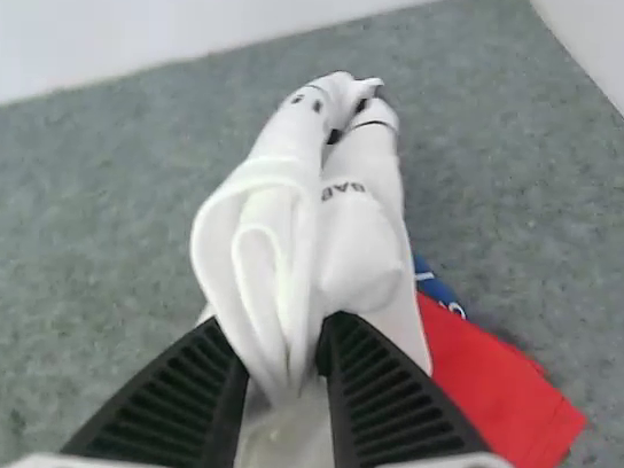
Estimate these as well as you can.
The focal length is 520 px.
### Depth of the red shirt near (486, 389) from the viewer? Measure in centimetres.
Approximately 31.3 cm.

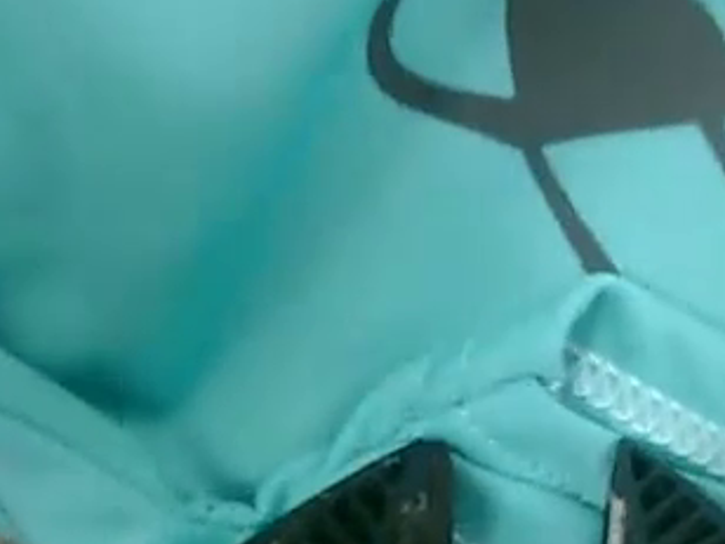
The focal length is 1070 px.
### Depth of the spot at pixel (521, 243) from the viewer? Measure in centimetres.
Approximately 13.5 cm.

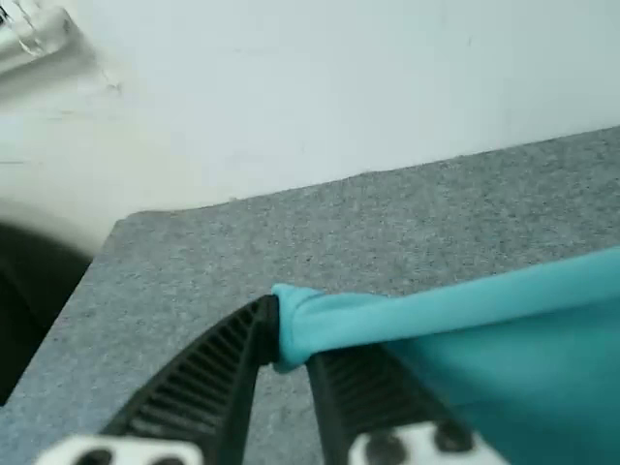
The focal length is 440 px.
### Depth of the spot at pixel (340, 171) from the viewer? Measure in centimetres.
Approximately 51.4 cm.

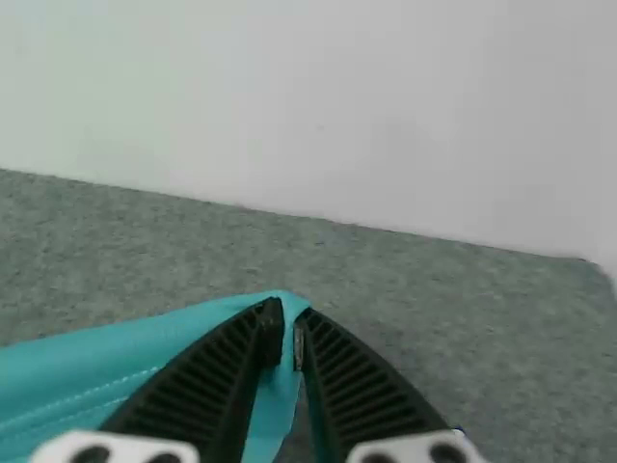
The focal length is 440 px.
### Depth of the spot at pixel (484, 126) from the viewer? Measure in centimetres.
Approximately 46.5 cm.

